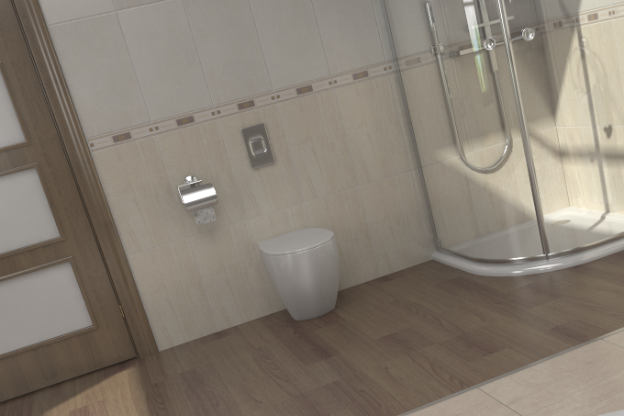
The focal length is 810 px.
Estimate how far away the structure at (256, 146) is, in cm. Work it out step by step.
Opposite edges: (253, 125), (264, 165)
Real size: about 20.3 cm
Size in the image = sqrt((264 - 253)^2 + (165 - 125)^2) = 41 px
Depth = focal length * real size / size in the image = 810 * 20.3 / 41 = 401.0 cm
